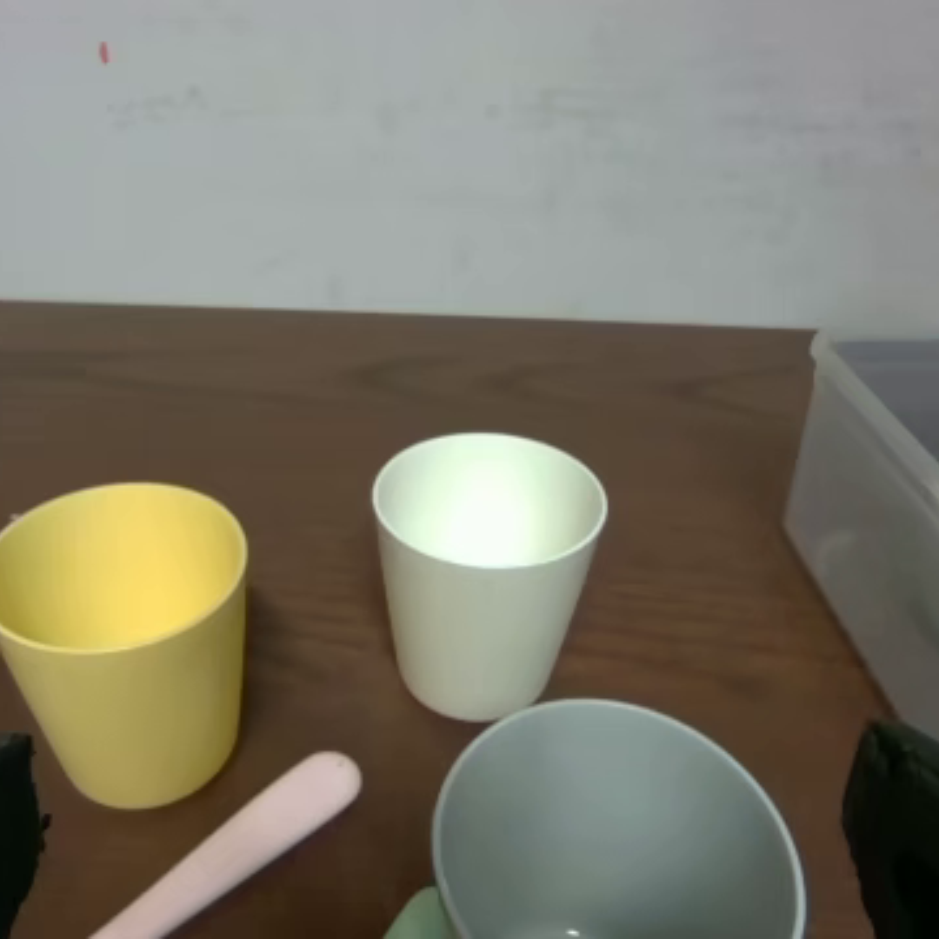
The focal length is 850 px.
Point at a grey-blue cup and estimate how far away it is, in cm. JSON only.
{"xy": [609, 825], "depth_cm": 21.8}
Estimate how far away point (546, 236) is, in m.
0.566
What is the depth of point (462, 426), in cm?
47.8
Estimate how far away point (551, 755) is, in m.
0.209
